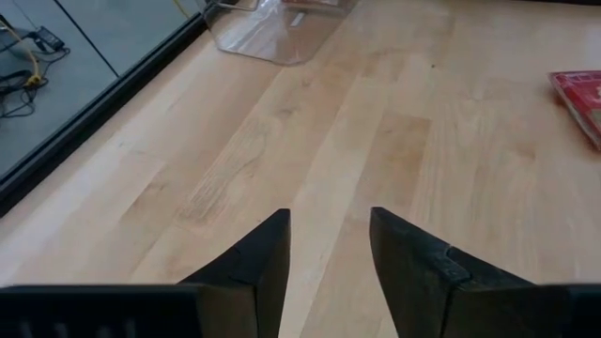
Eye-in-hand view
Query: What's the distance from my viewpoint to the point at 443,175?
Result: Roughly 26.7 centimetres.
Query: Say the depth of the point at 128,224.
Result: Roughly 26.4 centimetres.
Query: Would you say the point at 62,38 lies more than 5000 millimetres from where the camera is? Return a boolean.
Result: False
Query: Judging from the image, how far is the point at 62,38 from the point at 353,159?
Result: Roughly 296.9 centimetres.
